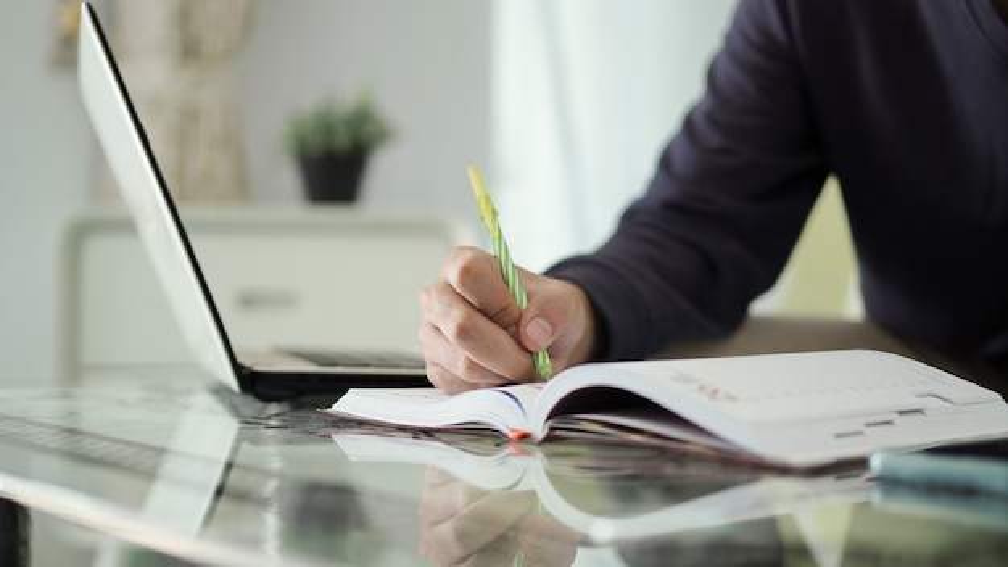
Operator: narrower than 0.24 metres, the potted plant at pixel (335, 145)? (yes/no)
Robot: Yes.
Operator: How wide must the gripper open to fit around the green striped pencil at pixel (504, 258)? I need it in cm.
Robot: Approx. 0.8 centimetres.
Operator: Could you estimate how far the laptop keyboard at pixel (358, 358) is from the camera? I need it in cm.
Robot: Approx. 154.4 centimetres.
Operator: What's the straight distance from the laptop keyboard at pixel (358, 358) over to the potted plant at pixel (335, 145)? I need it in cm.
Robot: Approx. 96.5 centimetres.
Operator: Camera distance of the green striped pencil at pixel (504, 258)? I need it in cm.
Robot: Approx. 128.7 centimetres.
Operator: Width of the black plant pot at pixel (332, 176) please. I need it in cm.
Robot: Approx. 7.7 centimetres.
